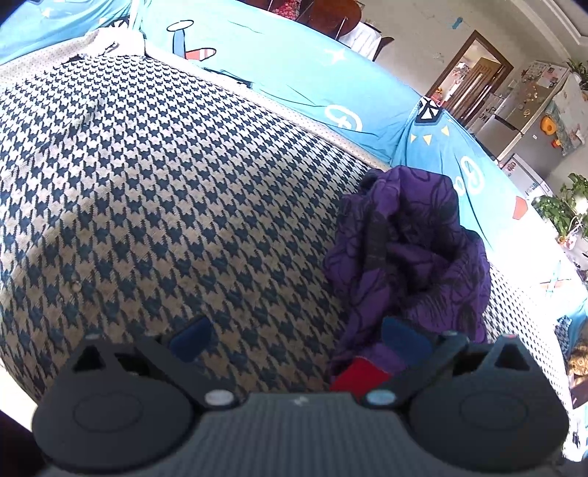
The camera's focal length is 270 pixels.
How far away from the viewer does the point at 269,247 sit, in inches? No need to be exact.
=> 10 inches
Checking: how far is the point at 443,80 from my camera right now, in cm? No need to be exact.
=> 312 centimeters
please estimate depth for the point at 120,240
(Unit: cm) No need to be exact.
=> 19 centimeters
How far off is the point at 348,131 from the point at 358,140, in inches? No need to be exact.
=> 1 inch
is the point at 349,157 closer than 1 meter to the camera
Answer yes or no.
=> yes
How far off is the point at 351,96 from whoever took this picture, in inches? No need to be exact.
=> 18 inches
